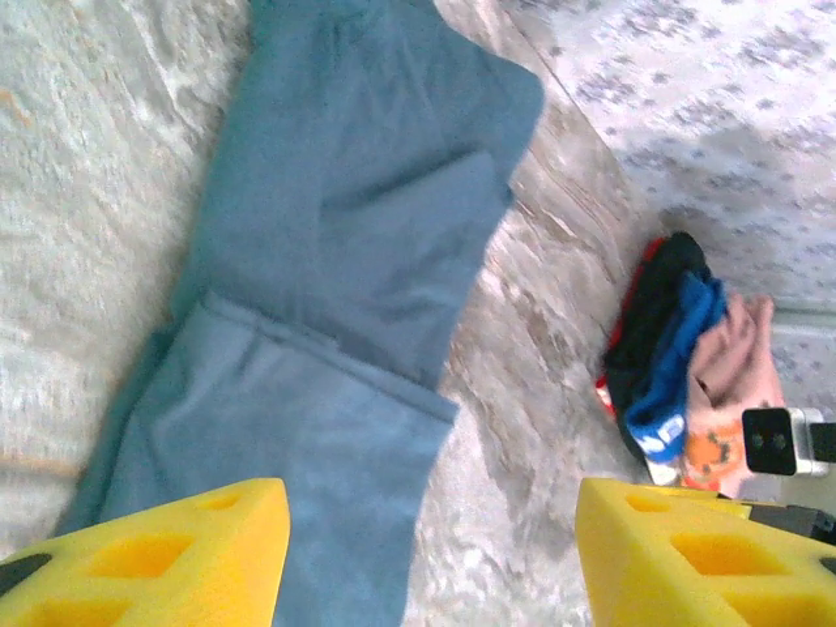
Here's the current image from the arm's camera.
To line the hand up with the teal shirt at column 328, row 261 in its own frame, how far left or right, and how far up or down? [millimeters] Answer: The sideways and vertical offset from the gripper's axis to the teal shirt at column 328, row 261 is 58 mm to the left and 26 mm down.
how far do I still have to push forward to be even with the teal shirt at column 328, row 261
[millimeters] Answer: Around 204 mm forward.
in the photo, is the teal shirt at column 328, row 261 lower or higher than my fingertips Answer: In the photo, the teal shirt at column 328, row 261 appears higher than the fingertips.
